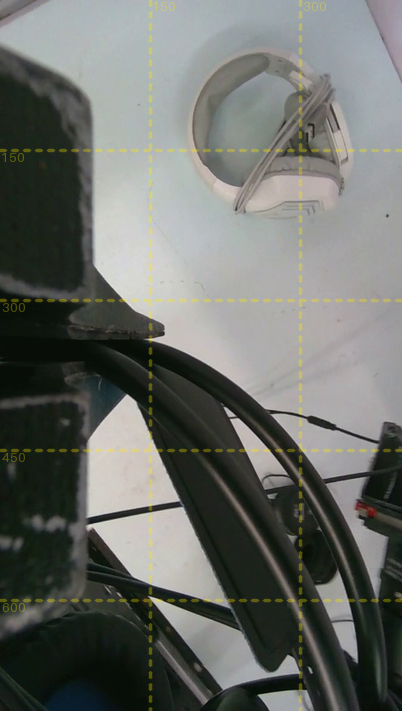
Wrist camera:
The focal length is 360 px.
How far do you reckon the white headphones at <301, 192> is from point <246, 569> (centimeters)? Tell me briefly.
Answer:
Best guess: 40.3 centimetres.
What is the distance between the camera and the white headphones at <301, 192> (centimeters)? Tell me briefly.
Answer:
The white headphones at <301, 192> sits about 40.1 centimetres away.
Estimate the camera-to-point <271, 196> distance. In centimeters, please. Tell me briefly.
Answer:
Around 41.0 centimetres.
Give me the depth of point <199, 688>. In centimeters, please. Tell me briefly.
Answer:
It's roughly 55.1 centimetres from the lens.
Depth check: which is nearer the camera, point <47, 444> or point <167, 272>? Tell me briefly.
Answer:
Point <47, 444> is nearer.
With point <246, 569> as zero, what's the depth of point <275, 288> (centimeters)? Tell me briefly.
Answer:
Roughly 40.9 centimetres farther from the camera.
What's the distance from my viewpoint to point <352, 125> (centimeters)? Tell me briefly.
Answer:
Point <352, 125> sits about 49.5 centimetres away.
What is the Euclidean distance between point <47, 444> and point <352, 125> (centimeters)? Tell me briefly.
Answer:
Close to 61.2 centimetres.
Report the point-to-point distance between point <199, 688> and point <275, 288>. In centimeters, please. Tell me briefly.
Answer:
Best guess: 61.8 centimetres.
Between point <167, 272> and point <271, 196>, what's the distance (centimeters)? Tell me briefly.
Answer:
It's about 16.0 centimetres.
